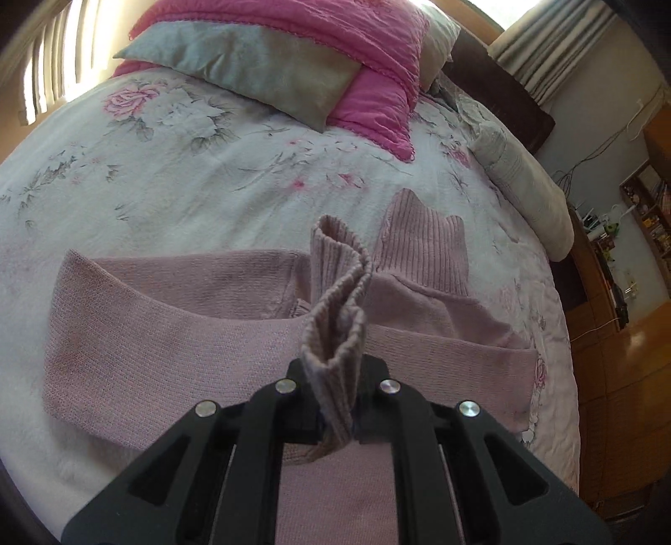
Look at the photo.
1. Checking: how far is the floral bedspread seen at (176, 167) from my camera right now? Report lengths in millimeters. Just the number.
242
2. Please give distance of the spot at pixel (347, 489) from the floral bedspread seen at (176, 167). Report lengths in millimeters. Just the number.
383
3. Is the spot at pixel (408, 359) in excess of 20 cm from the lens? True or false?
True.
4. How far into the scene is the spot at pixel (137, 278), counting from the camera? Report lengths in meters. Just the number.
0.179
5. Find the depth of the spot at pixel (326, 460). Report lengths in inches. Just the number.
7.1
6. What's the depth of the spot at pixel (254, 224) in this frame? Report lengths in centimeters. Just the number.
26.7
